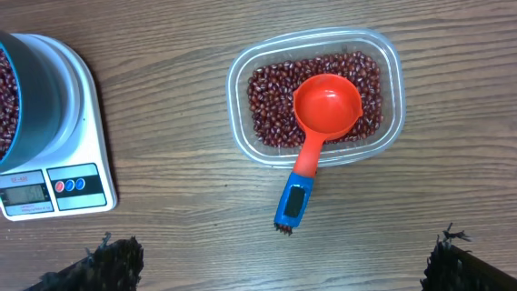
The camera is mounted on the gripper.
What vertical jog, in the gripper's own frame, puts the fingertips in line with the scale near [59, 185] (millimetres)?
122 mm down
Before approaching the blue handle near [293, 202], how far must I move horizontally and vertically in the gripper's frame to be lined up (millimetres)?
4 mm to the right; 78 mm down
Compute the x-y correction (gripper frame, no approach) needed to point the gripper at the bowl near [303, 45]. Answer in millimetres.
13 mm to the right; 45 mm up
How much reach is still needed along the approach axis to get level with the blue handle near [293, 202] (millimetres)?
approx. 141 mm
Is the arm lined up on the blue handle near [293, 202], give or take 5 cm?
no
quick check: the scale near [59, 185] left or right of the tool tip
left
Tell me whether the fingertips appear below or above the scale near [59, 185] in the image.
below
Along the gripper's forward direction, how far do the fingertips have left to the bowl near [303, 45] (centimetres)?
approx. 21 cm
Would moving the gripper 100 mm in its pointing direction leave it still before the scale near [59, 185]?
yes
